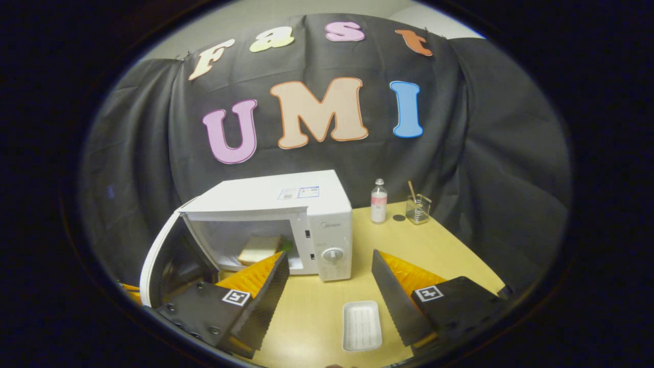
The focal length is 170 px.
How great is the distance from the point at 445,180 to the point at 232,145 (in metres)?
1.075

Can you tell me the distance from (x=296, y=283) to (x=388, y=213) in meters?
0.498

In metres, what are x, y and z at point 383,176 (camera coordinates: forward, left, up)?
(0.704, -0.248, 0.062)

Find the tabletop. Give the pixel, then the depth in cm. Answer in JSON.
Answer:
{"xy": [439, 250], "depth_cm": 40.6}

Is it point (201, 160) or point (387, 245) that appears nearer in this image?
point (387, 245)

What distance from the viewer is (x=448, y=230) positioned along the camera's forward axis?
787mm

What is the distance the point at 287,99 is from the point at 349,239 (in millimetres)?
590

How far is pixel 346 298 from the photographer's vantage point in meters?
0.308

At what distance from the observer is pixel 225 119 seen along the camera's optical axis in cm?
55.6

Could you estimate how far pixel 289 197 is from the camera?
34.4 centimetres

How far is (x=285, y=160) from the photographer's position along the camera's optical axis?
0.646 metres

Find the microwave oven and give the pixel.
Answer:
[286,225]

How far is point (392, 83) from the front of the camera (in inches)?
20.52

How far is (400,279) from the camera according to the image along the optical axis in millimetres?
89

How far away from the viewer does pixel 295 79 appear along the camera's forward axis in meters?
0.512

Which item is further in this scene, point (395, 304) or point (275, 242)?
point (275, 242)

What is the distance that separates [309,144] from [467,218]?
97.5 cm

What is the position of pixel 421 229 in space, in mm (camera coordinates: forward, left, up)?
(530, -354, -175)

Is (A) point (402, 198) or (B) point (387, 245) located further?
(A) point (402, 198)
